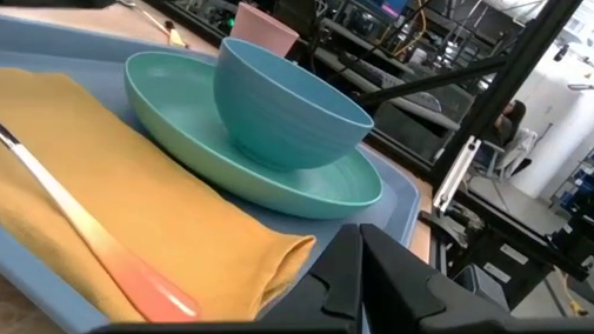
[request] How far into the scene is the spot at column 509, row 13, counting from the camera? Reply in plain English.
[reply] The distance between the lens and the spot at column 509, row 13 is 3961 mm.
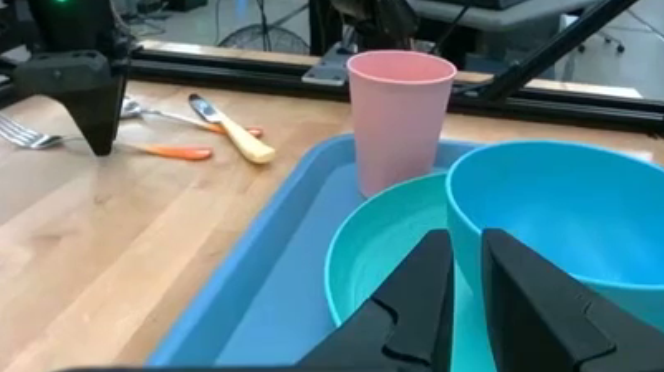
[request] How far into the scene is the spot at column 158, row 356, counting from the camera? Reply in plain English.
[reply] The distance between the lens and the spot at column 158, row 356 is 267 mm.
